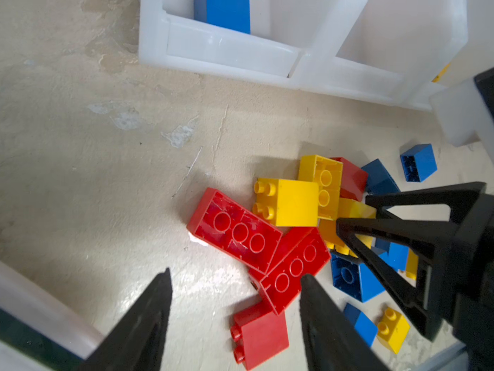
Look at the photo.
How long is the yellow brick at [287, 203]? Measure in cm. 4.9 centimetres
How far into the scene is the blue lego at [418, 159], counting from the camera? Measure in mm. 272 millimetres
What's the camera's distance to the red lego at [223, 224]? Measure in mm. 167 millimetres
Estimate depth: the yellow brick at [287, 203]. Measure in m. 0.177 metres
